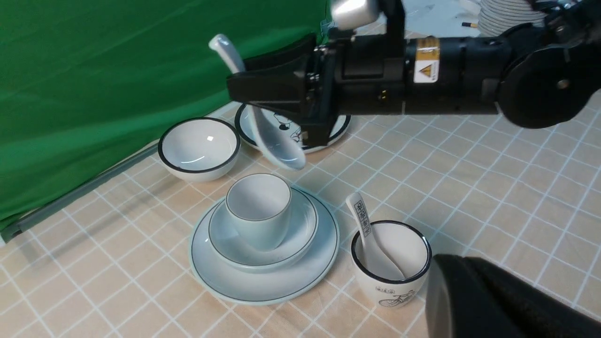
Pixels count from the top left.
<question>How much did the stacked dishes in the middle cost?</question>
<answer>I can't tell from the photo what the stacked dishes cost.</answer>
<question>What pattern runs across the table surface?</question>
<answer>A grid of pale crossing lines</answer>
<question>Distance, the black-rimmed bowl at x=200, y=148 to the cup at x=258, y=207? No need to be exact. Use a full sentence.</question>
<answer>From the black-rimmed bowl at x=200, y=148 to the cup at x=258, y=207 it is 0.19 m.</answer>
<question>Range to the black-rimmed bowl at x=200, y=148? No need to be exact. Use a full sentence.</question>
<answer>In camera coordinates, the black-rimmed bowl at x=200, y=148 has a depth of 0.62 m.</answer>
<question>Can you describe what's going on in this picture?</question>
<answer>A black robotic arm holds a white spoon above a table set with white cups, bowls and plates, with a green cloth in the background.</answer>
<question>To grasp the black-rimmed bowl at x=200, y=148, what opening width is needed? No need to be exact. Use a full sentence.</question>
<answer>The physical width of the black-rimmed bowl at x=200, y=148 comes out to 0.11 m.</answer>
